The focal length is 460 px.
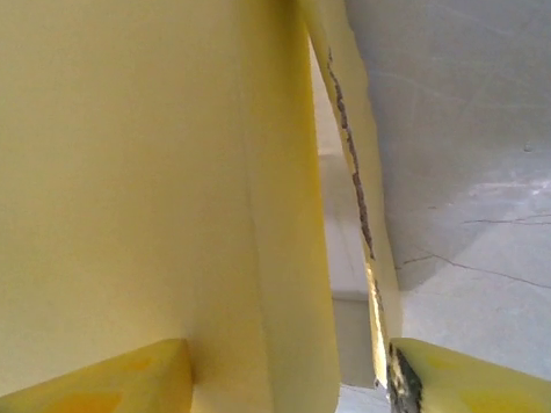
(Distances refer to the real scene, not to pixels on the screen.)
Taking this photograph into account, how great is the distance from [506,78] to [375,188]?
1.68 inches

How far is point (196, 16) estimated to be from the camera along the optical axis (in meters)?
0.081

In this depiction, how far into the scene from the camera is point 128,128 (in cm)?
9.6

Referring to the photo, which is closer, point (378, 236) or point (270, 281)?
point (270, 281)

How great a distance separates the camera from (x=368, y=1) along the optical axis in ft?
0.338

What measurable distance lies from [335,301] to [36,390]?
110 mm

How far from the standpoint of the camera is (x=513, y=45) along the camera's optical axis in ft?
0.315

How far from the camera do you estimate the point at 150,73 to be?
0.089 metres

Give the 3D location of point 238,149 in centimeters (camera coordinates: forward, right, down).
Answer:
(8.8, -0.7, -1.1)

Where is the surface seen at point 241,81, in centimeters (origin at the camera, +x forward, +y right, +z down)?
(8.4, -0.6, -2.3)

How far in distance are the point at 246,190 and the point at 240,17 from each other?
32 mm

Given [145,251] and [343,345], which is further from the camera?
[343,345]

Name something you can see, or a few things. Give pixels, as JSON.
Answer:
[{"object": "end wall", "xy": [288, 294]}]

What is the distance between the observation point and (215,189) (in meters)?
0.092

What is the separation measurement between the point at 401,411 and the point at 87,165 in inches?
3.31

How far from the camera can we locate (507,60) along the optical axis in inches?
3.87

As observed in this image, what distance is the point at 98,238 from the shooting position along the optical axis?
0.112 metres

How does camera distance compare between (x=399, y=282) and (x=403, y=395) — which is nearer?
(x=403, y=395)
